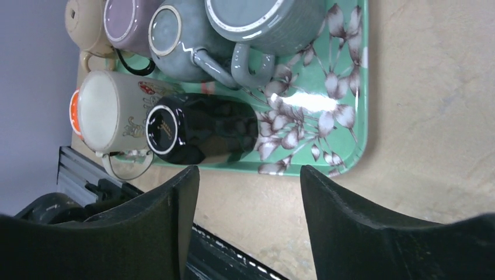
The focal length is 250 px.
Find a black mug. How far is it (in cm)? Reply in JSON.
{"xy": [201, 125], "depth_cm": 24.2}
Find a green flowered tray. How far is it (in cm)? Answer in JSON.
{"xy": [310, 105], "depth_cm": 27.9}
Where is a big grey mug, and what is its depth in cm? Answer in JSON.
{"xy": [274, 26], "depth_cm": 21.1}
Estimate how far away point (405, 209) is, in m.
0.24
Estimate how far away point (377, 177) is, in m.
0.25
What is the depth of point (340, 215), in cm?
8.3
